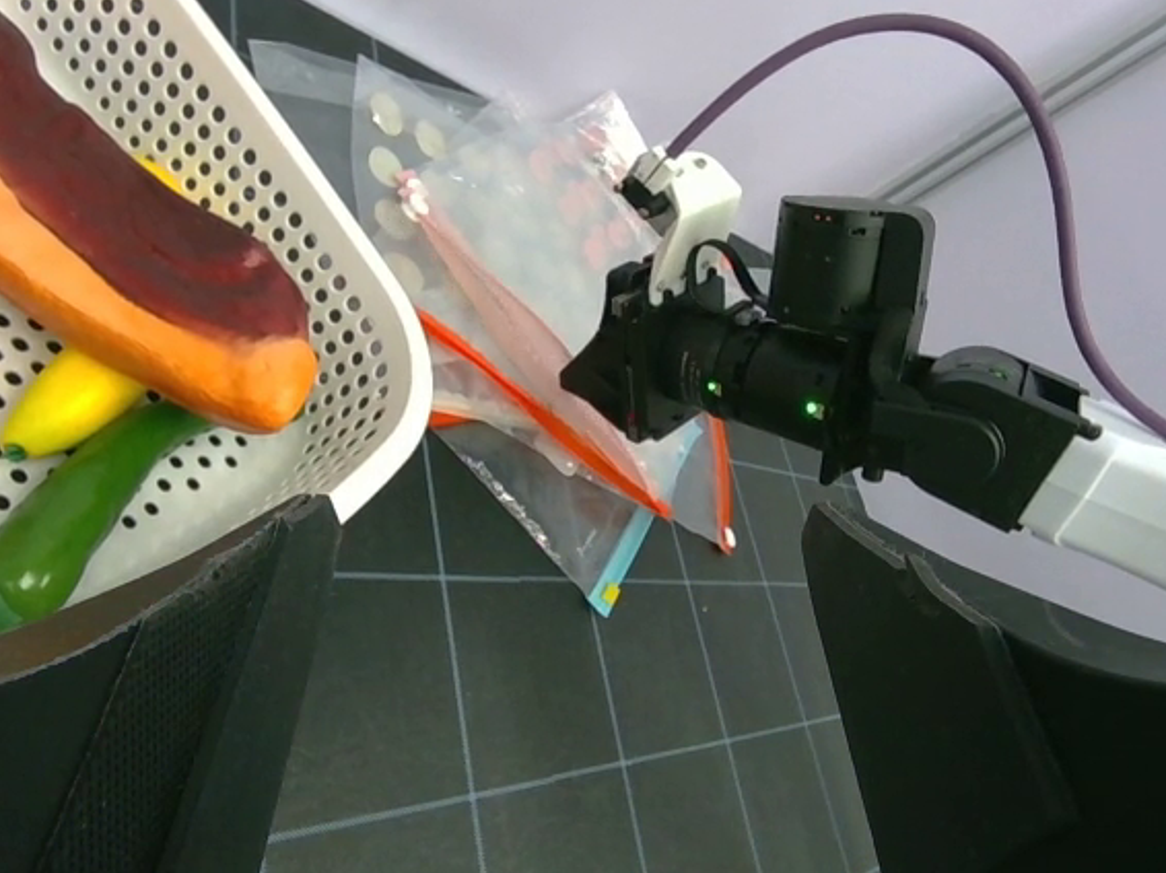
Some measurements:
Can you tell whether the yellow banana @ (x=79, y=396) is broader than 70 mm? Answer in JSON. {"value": false}
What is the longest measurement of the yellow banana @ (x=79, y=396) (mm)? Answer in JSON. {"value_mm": 45}
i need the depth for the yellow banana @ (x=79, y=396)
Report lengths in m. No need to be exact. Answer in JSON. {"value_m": 0.30}
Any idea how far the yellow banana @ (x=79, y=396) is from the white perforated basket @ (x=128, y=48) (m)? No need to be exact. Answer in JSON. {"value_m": 0.17}
